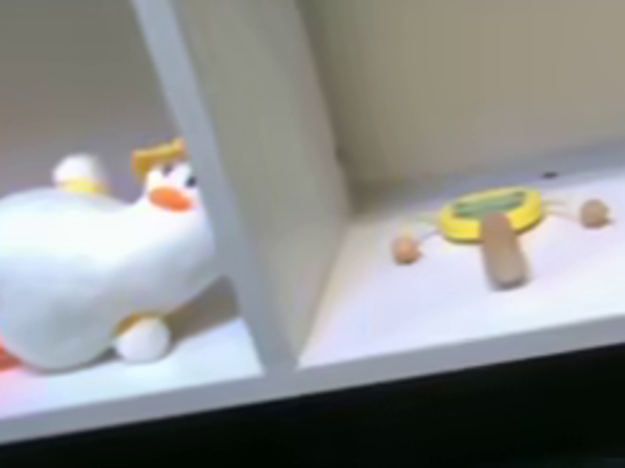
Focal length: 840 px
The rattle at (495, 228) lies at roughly thirty-seven centimetres from the camera.
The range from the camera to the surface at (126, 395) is thirty-four centimetres.
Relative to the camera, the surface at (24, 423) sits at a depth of thirty-five centimetres.
